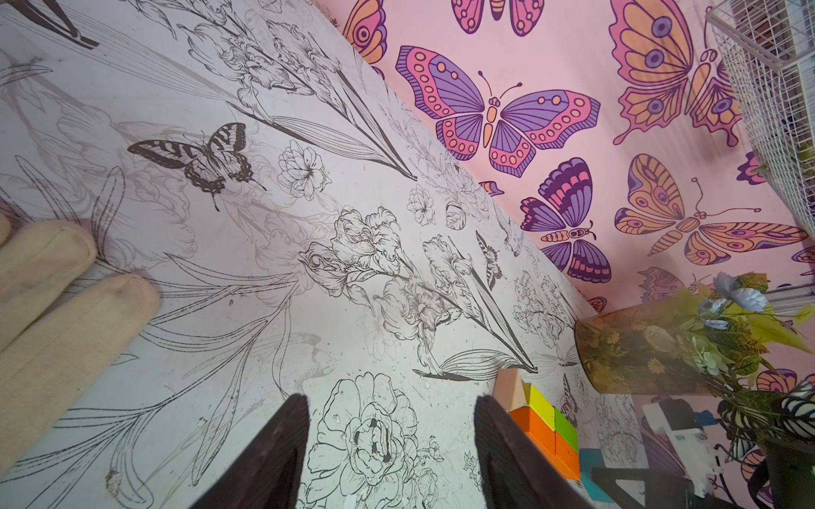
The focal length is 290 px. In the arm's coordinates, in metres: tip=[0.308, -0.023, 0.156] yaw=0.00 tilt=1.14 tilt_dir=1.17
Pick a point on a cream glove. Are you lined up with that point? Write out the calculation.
Cream glove: pixel (57, 352)
Where the gripper would land if it went straight down: (254, 419)
Gap right in the picture: about -0.103 m
Gap up in the picture: about 0.026 m
Picture right, in the arm's axes = (cos(yaw), sin(yaw)) = (cos(0.00), sin(0.00)) = (1.000, 0.000)
Picture up, in the arm's axes = (-sin(yaw), cos(yaw)) = (0.000, 1.000)
Move = gap right * picture right + gap up * picture up = -0.103 * (1.000, 0.000) + 0.026 * (0.000, 1.000) = (-0.103, 0.026) m
New position = tip + move = (0.308, -0.023) + (-0.103, 0.026) = (0.205, 0.003) m
Distance to move = sqrt((-0.103)^2 + 0.026^2) = 0.106 m
Lined up (within 0.02 m)? 0.106 >= 0.02, so no
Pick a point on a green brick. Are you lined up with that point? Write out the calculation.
Green brick: pixel (564, 428)
Where the gripper would land if it went straight down: (254, 419)
Gap right in the picture: about 0.395 m
Gap up in the picture: about -0.007 m
Picture right, in the arm's axes = (cos(yaw), sin(yaw)) = (cos(0.00), sin(0.00)) = (1.000, 0.000)
Picture up, in the arm's axes = (-sin(yaw), cos(yaw)) = (0.000, 1.000)
Move = gap right * picture right + gap up * picture up = 0.395 * (1.000, 0.000) + (-0.007) * (0.000, 1.000) = (0.395, -0.007) m
New position = tip + move = (0.308, -0.023) + (0.395, -0.007) = (0.703, -0.030) m
Distance to move = sqrt(0.395^2 + (-0.007)^2) = 0.395 m
Lined up (within 0.02 m)? 0.395 >= 0.02, so no
